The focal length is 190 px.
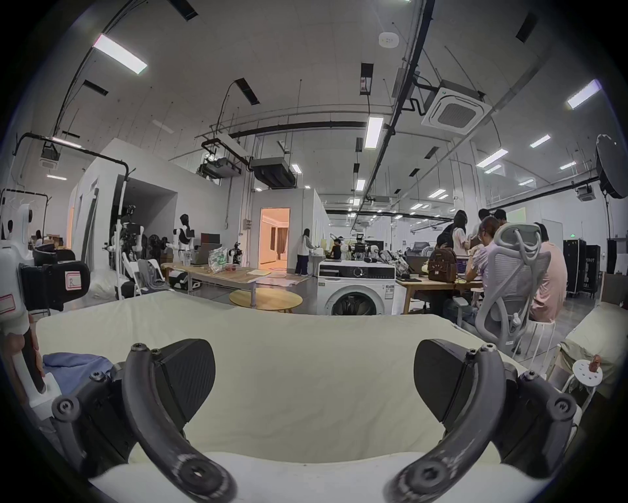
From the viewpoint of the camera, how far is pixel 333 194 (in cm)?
818.4

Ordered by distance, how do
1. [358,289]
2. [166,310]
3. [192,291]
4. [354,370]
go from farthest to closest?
[192,291] > [358,289] > [166,310] > [354,370]

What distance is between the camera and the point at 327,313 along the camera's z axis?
135.6 centimetres

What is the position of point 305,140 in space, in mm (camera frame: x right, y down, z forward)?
(-304, -4247, 6315)

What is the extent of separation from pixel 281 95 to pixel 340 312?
5.535 m

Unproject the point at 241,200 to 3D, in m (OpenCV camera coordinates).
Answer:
(-2.455, -1.717, 5.836)

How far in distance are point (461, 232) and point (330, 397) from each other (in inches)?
103.40

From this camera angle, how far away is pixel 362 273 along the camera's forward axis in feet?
4.302

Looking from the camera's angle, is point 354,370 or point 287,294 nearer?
point 354,370

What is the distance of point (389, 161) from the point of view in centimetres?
713.7

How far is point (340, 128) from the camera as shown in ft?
18.105

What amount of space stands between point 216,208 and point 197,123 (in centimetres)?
322.1

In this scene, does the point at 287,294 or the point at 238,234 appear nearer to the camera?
the point at 287,294

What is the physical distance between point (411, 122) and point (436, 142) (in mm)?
1595

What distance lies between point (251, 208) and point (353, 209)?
4318 millimetres

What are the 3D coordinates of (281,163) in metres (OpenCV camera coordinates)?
(-0.914, -2.514, 4.864)

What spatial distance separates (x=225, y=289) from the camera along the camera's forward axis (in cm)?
363.1

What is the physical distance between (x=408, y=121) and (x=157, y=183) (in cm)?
738.4

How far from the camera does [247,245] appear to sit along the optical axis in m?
6.290

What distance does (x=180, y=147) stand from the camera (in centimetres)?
502.9

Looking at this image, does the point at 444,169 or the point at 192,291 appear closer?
the point at 192,291

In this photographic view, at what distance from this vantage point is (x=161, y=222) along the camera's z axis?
13.167ft

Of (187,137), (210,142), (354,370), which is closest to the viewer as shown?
(354,370)
